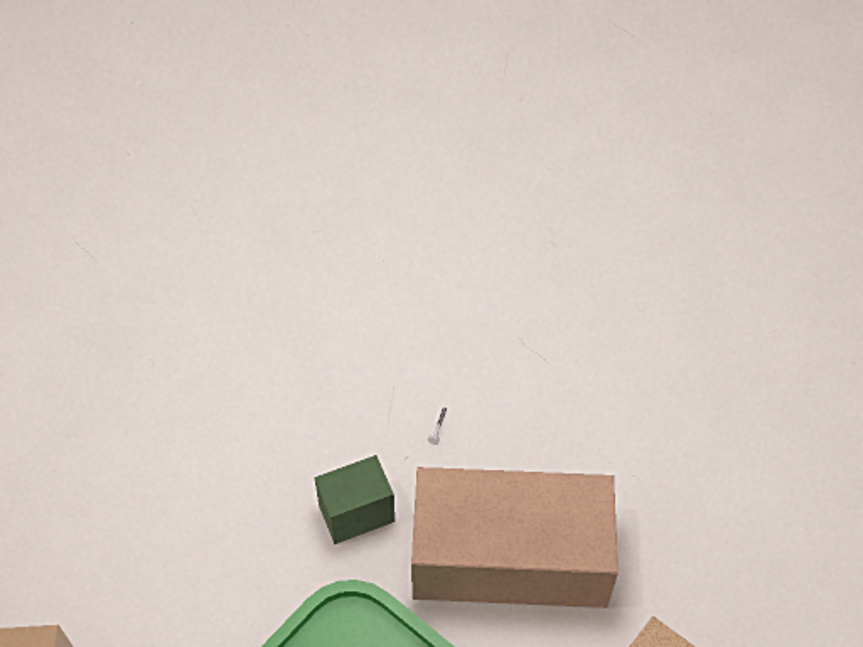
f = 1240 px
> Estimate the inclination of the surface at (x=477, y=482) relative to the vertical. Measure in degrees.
90°
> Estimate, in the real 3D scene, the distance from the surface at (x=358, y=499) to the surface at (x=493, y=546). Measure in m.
0.082 m
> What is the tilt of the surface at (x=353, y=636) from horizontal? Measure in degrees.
0°
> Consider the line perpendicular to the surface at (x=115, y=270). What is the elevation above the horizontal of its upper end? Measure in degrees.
90°
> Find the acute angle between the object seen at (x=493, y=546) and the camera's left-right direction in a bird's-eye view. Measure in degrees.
3°
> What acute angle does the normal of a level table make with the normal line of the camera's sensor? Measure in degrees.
35°
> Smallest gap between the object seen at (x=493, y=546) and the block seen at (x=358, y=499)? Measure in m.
0.012 m
